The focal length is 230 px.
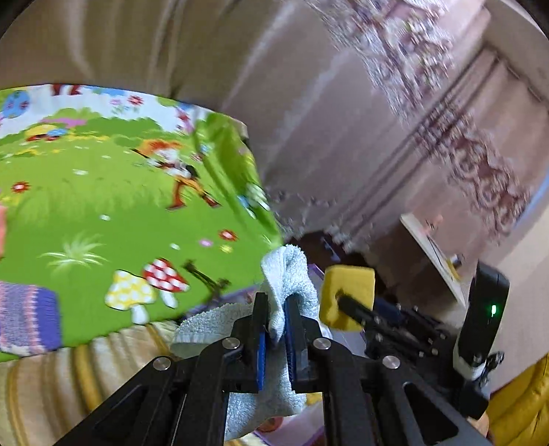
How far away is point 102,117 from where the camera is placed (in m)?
0.42

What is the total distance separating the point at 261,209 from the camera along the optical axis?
0.47 metres

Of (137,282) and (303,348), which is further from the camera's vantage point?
(137,282)

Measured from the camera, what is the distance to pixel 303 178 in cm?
101.7

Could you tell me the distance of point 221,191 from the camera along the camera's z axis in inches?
18.72

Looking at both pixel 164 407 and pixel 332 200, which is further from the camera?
pixel 332 200

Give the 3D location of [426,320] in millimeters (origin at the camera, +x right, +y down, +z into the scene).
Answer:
(156, 96, 177)

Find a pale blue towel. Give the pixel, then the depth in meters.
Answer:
(288, 275), 0.115 meters

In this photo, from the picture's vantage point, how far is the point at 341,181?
3.826 ft

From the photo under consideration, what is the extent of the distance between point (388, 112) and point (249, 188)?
0.83 meters

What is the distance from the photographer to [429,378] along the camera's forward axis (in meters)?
0.09

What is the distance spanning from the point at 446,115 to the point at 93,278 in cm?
189.2

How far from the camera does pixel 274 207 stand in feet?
3.56

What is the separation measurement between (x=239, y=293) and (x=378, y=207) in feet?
5.07

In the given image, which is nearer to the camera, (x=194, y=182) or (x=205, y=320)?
(x=205, y=320)

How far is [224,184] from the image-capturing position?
482 millimetres

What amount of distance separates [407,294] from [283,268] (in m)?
1.95

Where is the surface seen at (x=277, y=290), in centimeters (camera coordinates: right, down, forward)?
(0.2, 3.1, 10.3)
